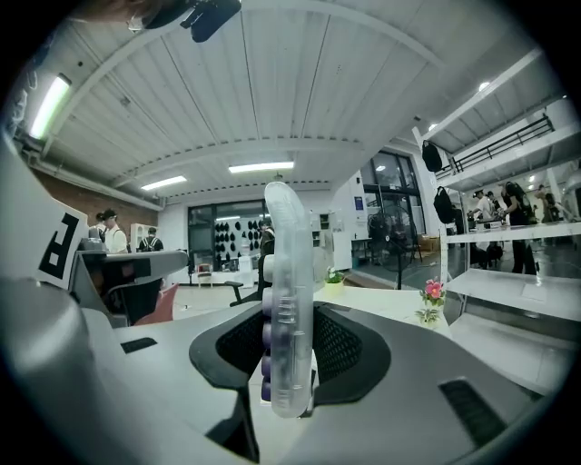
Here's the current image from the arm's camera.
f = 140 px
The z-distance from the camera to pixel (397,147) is 14 ft.
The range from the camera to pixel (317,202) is 13 ft.
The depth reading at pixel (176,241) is 12 ft.
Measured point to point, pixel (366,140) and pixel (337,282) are 9 ft apart.
